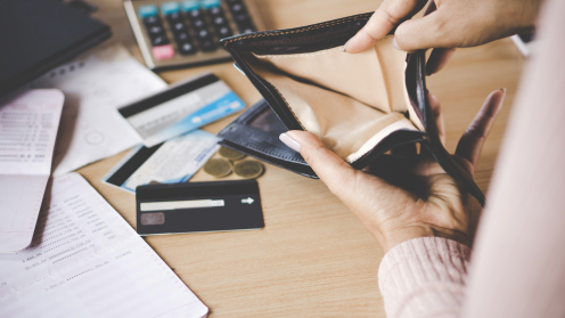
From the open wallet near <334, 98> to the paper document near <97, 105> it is 19.0 centimeters.
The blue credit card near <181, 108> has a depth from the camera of 35.8 centimeters.
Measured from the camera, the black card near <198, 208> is 29.4 centimeters away.
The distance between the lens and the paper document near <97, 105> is 35.9 centimeters.
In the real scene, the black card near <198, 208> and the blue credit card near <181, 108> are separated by 9.9 centimeters, point to point.
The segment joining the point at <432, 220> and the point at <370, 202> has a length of 3.9 centimeters.
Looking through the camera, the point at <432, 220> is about 27.2 centimeters away.
